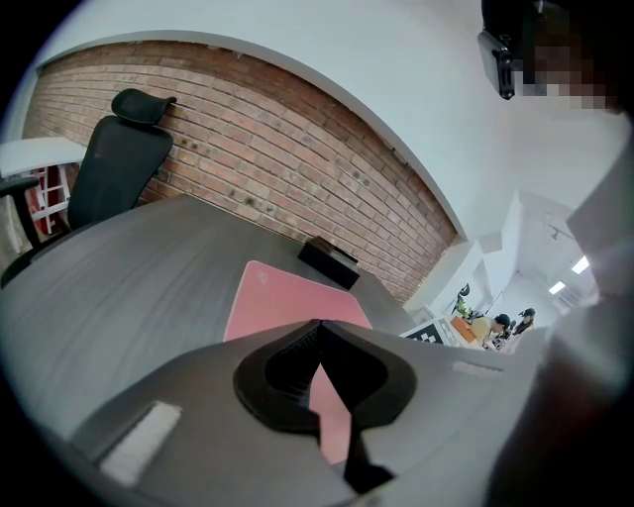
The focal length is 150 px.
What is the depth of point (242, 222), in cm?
60.4
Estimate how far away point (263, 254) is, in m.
0.47
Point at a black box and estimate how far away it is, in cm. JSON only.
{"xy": [329, 259], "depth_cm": 57.1}
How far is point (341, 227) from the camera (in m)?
0.78
